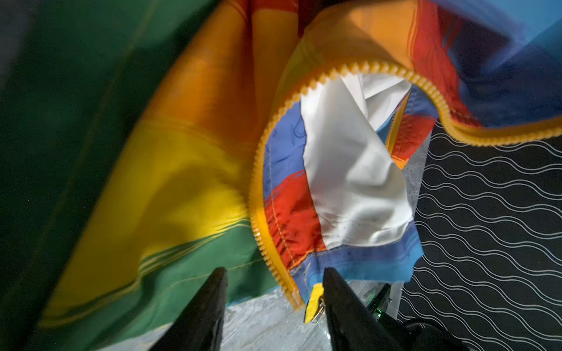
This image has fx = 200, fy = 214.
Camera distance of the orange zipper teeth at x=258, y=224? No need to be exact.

approx. 4 inches

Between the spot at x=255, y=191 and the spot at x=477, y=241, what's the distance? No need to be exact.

approx. 27 inches

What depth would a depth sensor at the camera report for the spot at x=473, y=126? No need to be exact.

approx. 4 inches

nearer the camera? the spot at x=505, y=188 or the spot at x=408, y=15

the spot at x=408, y=15

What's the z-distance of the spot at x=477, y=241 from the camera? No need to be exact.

approx. 20 inches

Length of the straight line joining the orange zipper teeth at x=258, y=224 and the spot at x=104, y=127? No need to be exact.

approx. 3 inches

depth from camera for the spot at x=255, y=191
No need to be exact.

approx. 4 inches

